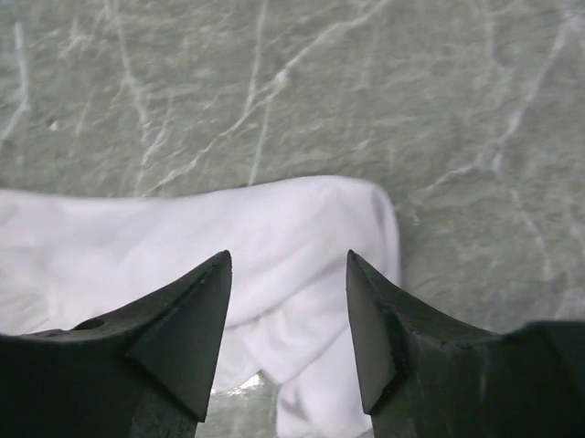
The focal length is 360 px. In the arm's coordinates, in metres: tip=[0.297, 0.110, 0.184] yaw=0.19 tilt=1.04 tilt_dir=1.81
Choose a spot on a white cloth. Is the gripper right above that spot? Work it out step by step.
White cloth: at (79, 257)
Spot straight below the gripper: (307, 268)
Offset right in the picture ≈ -0.199 m
Offset up in the picture ≈ 0.009 m
Picture right, in the arm's axes = (cos(yaw), sin(yaw)) = (cos(0.19), sin(0.19)) = (0.982, 0.189)
Picture up, in the arm's axes = (-sin(yaw), cos(yaw)) = (-0.189, 0.982)
Move = offset right * picture right + offset up * picture up = -0.199 * (0.982, 0.189) + 0.009 * (-0.189, 0.982) = (-0.197, -0.029) m
Target = tip + move = (0.297, 0.110) + (-0.197, -0.029) = (0.100, 0.081) m
Distance to move = sqrt((-0.197)^2 + (-0.029)^2) = 0.199 m
Lined up (within 0.02 m)? 0.199 >= 0.02, so no
